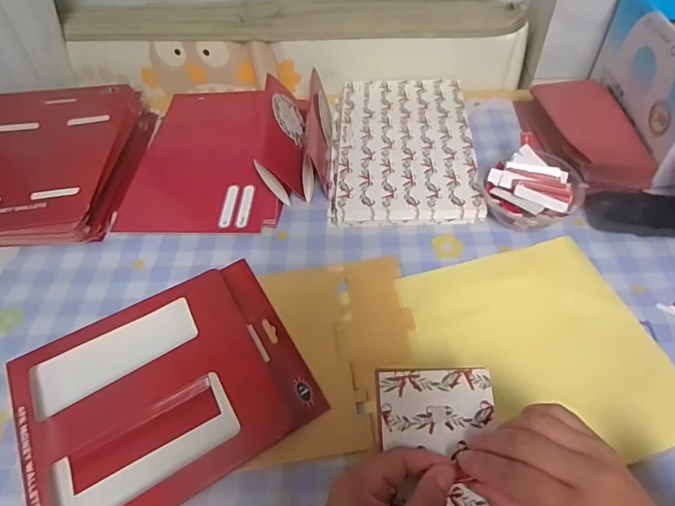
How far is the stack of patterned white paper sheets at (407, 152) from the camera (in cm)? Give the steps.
Edges: (329, 184), (482, 184)
Physical span ≈ 20.4 cm
Span in the image = 482 - 329 = 153 px
Focal length ≈ 450 px
Depth = focal length × physical span / span in the image = 450 × 20.4 / 153 = 60.0 cm
